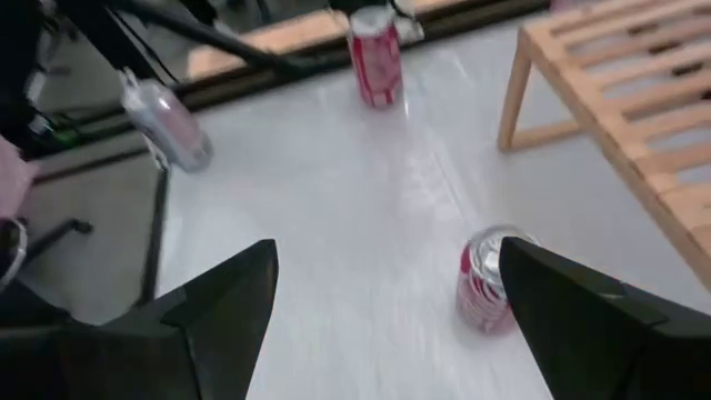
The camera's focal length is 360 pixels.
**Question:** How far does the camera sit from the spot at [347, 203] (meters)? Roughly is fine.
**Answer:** 0.47m

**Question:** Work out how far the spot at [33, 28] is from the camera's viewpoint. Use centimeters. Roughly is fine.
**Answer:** 277cm

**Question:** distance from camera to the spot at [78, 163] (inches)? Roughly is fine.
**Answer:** 77in

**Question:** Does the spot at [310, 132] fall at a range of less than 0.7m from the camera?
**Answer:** yes

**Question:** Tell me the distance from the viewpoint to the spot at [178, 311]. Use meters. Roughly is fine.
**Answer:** 0.06m

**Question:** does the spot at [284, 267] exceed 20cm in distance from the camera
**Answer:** yes

